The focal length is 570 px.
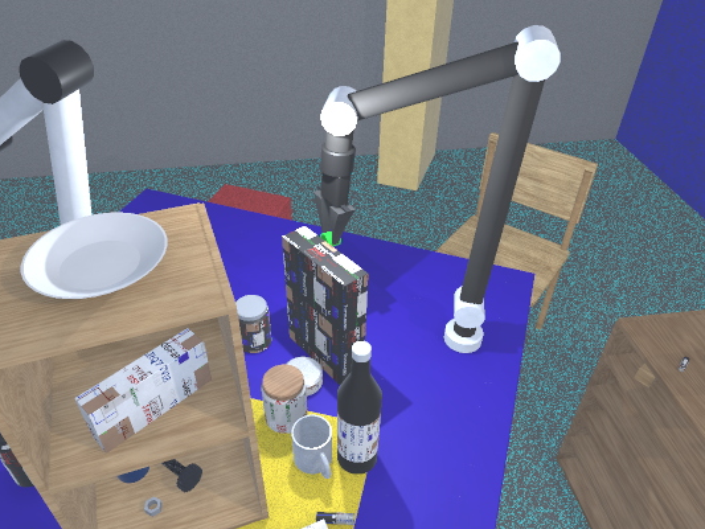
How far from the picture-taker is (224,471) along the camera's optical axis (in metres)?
1.030

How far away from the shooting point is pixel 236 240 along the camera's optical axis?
158.8cm

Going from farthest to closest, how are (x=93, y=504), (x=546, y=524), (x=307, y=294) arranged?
1. (x=546, y=524)
2. (x=307, y=294)
3. (x=93, y=504)

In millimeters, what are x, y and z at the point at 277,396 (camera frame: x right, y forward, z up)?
(-139, 1034, -241)

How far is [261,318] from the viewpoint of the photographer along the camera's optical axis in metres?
1.209

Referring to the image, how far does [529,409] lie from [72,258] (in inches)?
77.90

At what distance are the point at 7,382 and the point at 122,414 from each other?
0.153 meters

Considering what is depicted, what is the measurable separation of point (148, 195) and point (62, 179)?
848 mm

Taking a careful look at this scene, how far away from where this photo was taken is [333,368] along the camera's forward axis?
1187mm

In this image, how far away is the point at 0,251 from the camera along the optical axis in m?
0.725

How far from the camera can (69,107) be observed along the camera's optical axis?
851mm

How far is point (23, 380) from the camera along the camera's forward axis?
2.397 feet

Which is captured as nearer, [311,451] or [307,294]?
[311,451]

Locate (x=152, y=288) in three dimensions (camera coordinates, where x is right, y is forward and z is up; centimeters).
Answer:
(-24.1, 67.6, -3.0)

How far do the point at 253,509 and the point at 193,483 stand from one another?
11.8cm

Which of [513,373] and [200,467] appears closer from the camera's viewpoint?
[200,467]

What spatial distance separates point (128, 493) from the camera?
3.253 feet

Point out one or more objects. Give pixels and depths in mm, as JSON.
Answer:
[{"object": "jar", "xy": [283, 397], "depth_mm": 1034}, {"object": "bolt", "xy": [184, 474], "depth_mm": 974}, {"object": "box", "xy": [144, 389], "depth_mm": 777}]
